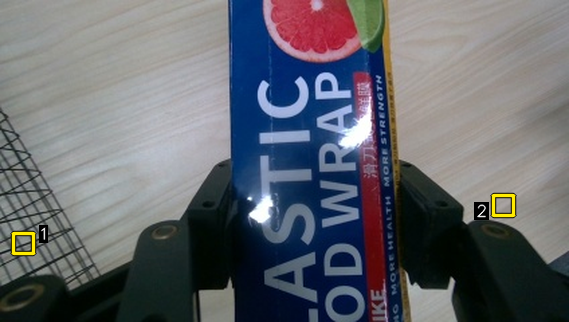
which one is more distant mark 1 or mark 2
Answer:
mark 2
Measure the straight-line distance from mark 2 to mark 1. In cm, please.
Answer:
41.4 centimeters
